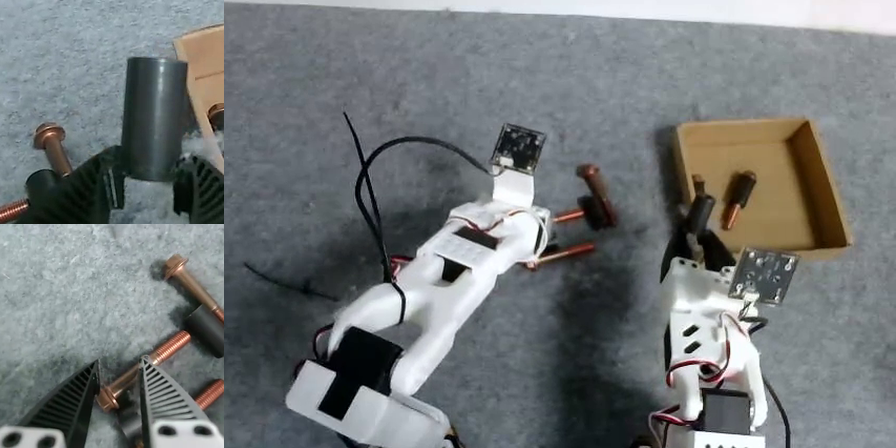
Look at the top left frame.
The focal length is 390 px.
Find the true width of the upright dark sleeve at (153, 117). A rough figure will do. 19 mm.
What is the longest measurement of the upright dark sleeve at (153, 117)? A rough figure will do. 38 mm.
